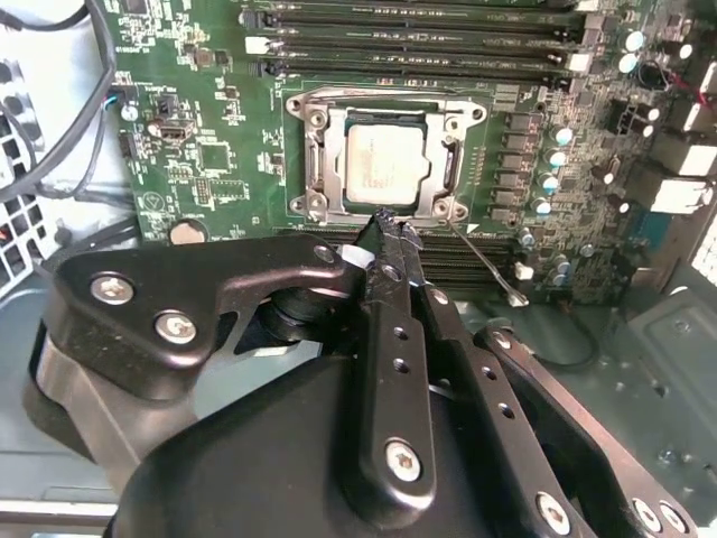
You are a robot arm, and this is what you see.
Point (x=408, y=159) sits 234 mm from the camera.
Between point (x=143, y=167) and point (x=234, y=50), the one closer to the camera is point (x=234, y=50).
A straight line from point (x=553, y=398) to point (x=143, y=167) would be 236 mm long.
